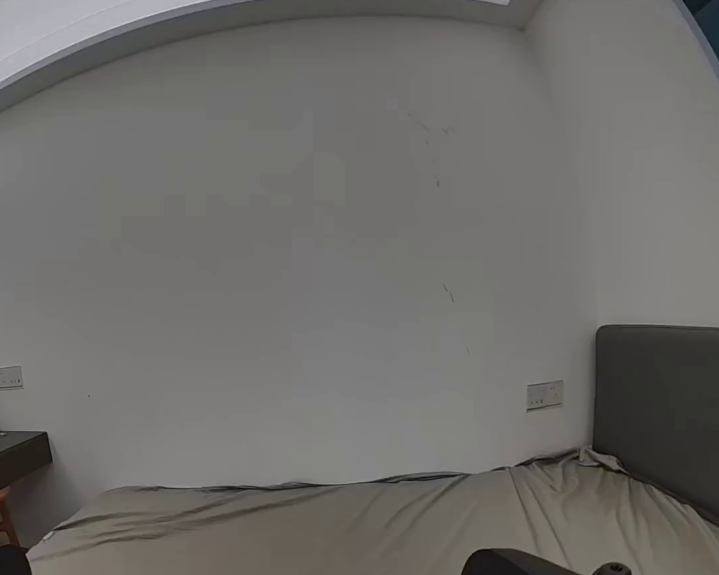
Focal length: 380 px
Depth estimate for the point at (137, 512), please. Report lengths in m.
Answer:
0.914 m
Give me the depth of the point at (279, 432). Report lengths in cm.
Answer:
120.7 cm
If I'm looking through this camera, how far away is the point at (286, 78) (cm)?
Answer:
135.2 cm
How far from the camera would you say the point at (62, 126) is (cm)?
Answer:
120.5 cm
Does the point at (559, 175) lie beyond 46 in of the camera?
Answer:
yes
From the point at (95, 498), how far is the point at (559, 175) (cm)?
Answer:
222.6 cm
